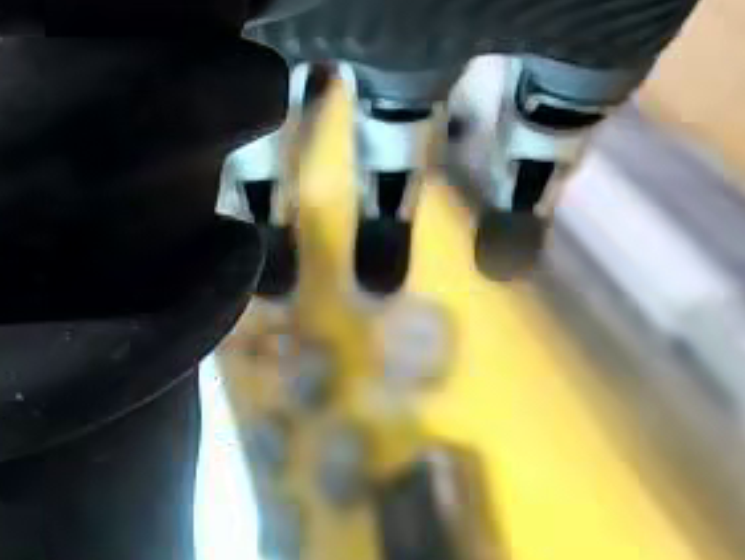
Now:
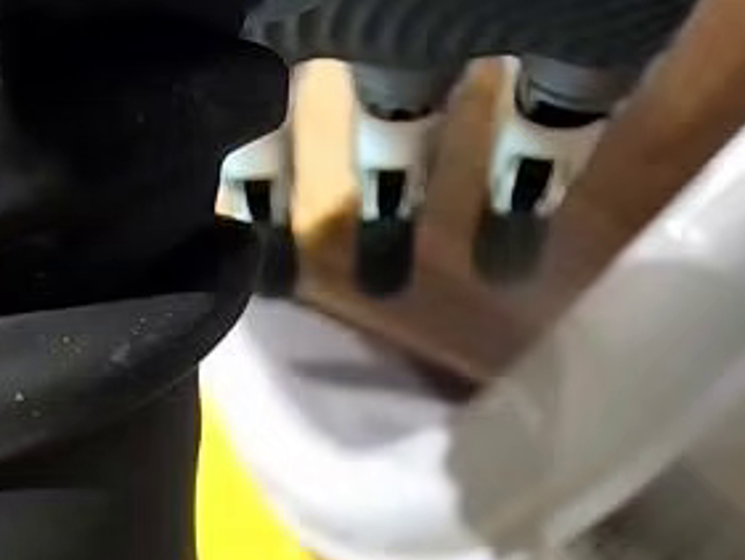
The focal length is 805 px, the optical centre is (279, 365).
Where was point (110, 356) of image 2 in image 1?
on the gripper
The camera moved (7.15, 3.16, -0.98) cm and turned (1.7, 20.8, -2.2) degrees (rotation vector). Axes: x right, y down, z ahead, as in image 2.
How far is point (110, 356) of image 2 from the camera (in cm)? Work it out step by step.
Match in image 1: it moves with the camera, so can't triangulate
Estimated depth ≈ 6.6 cm
